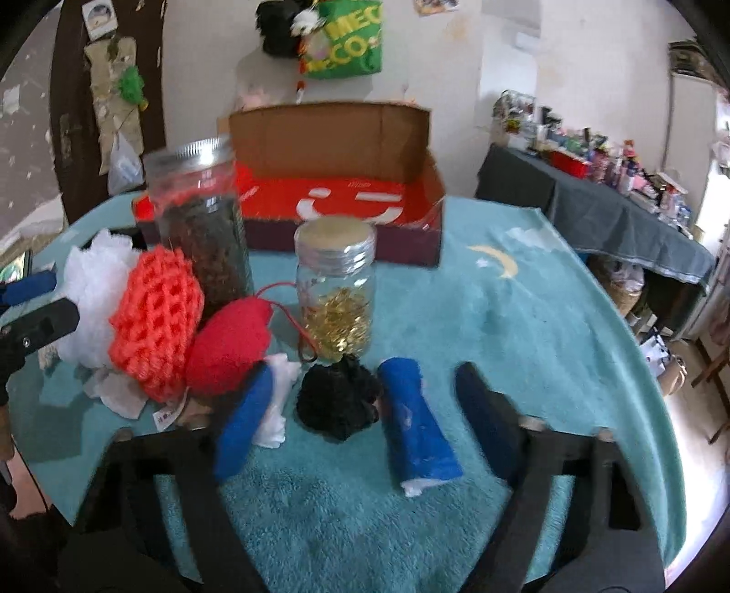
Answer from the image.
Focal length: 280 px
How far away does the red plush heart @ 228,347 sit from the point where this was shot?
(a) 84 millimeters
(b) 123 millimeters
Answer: (b)
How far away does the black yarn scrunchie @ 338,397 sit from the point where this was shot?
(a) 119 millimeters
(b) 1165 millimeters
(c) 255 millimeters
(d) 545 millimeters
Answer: (a)
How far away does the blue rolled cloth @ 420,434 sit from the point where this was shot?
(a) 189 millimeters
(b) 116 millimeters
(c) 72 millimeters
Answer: (b)
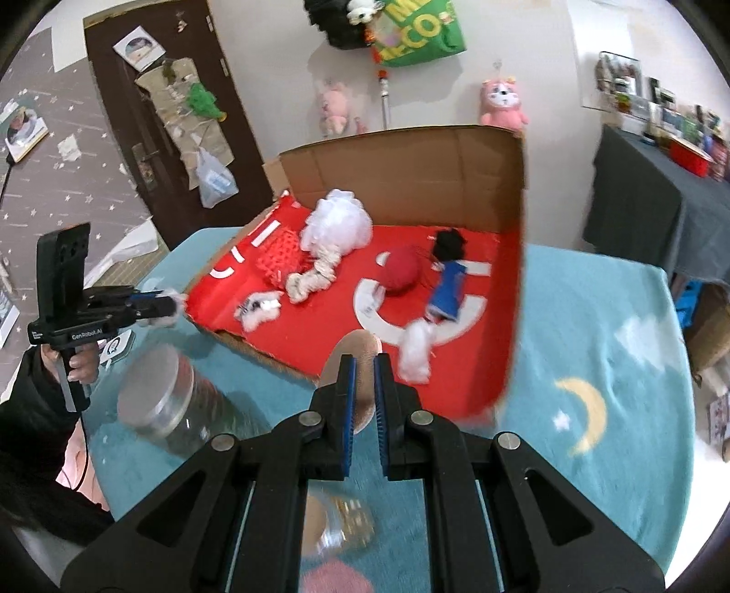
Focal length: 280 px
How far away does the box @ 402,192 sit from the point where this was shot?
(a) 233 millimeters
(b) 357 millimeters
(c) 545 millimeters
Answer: (b)
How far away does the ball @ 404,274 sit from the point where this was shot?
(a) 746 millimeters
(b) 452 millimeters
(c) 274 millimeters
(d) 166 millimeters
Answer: (c)
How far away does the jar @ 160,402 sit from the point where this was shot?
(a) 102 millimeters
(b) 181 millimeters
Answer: (a)
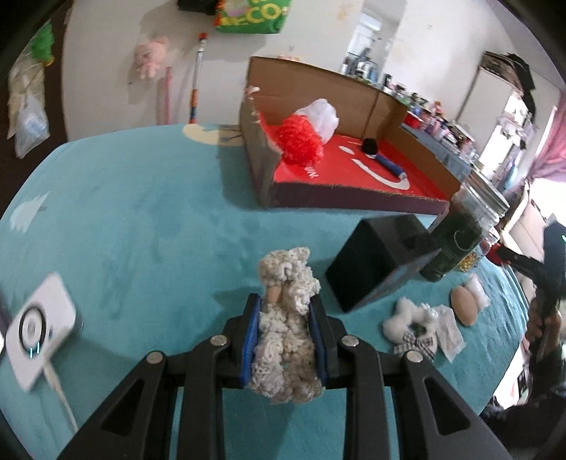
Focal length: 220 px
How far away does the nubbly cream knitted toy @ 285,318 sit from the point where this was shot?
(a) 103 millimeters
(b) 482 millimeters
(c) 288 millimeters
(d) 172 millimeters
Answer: (a)
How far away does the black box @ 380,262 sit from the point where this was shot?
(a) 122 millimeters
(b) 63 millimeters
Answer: (a)
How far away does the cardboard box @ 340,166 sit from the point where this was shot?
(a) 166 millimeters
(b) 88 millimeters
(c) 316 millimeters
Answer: (c)
